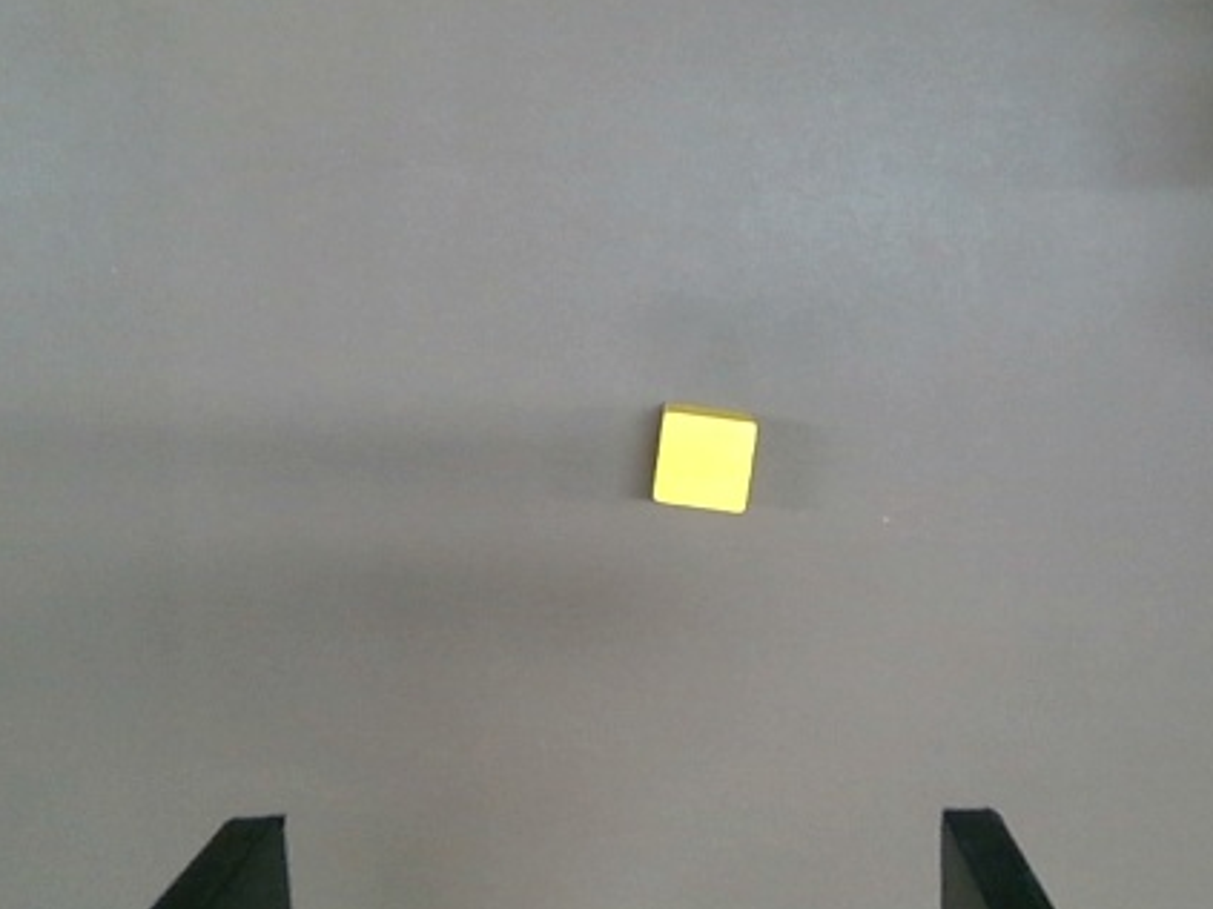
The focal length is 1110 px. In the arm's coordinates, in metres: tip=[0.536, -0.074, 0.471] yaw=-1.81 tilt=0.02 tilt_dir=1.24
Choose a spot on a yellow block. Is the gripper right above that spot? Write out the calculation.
Yellow block: at (706, 460)
Going straight down, the gripper lands at: (680, 449)
Offset right in the image ≈ 0.014 m
Offset up in the image ≈ -0.006 m
Image right, in the arm's axes = (cos(yaw), sin(yaw)) = (cos(-1.81), sin(-1.81)) = (-0.237, -0.972)
Image up, in the arm's axes = (-sin(yaw), cos(yaw)) = (0.972, -0.237)
Move = offset right × image right + offset up × image up = 0.014 × (-0.237, -0.972) + (-0.006) × (0.972, -0.237) = (-0.009, -0.012) m
Target = tip + move = (0.536, -0.074) + (-0.009, -0.012) = (0.527, -0.086) m
Length of the move = √((-0.009)² + (-0.012)²) = 0.015 m
Lined up (within 0.02 m)? 0.015 < 0.02, so yes
